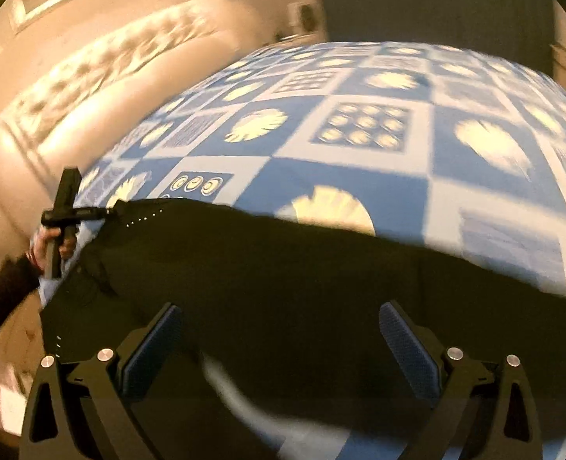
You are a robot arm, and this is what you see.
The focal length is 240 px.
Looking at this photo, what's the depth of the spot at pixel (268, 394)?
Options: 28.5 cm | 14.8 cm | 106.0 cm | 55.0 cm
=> 14.8 cm
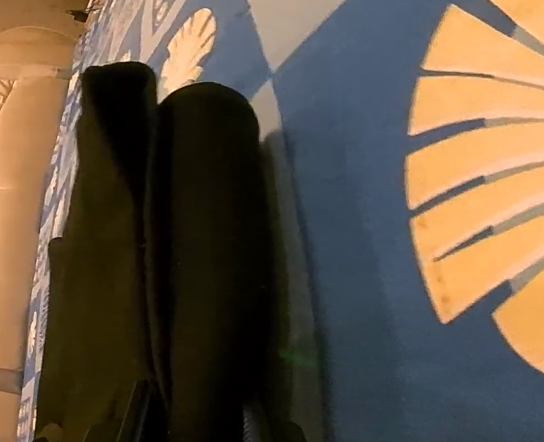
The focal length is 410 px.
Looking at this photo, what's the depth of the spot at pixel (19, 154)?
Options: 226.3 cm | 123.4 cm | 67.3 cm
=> 123.4 cm
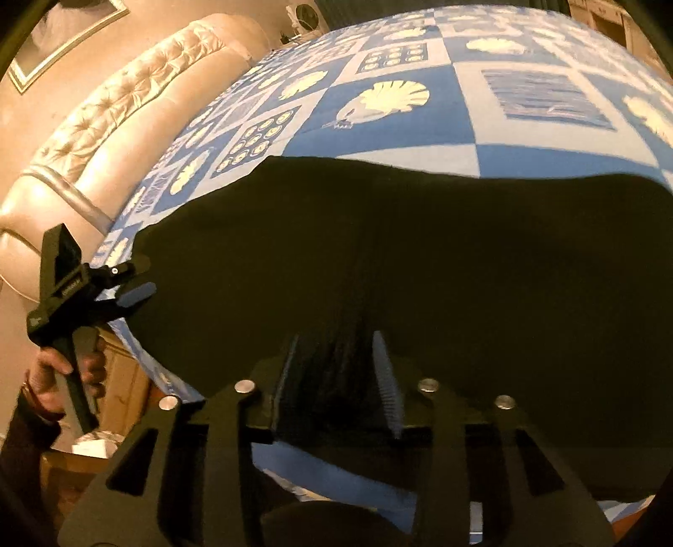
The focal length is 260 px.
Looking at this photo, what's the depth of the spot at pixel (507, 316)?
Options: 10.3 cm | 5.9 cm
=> 10.3 cm
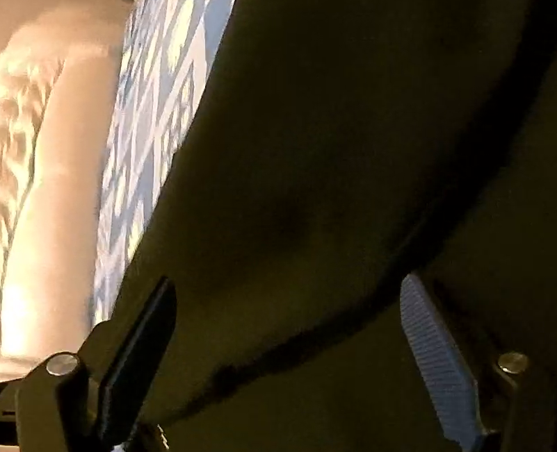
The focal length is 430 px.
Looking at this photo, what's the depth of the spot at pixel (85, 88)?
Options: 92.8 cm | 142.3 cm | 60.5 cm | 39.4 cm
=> 142.3 cm
